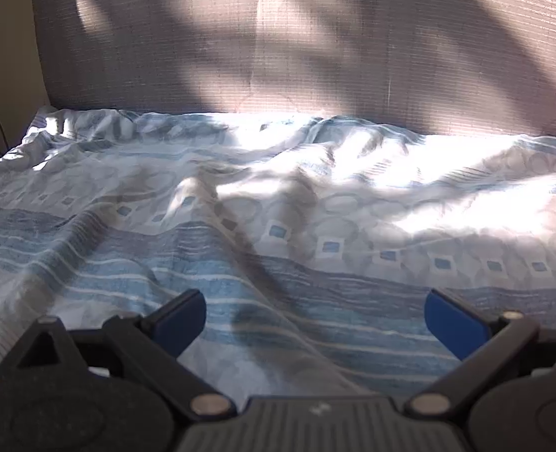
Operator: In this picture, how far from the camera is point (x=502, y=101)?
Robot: 33.0 cm.
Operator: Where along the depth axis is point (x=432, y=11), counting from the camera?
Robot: 29.4 cm.
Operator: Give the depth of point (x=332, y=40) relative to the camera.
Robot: 33.4 cm.
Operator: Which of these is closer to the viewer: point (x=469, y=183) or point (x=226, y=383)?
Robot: Point (x=226, y=383).
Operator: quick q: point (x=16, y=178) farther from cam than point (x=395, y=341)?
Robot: Yes.
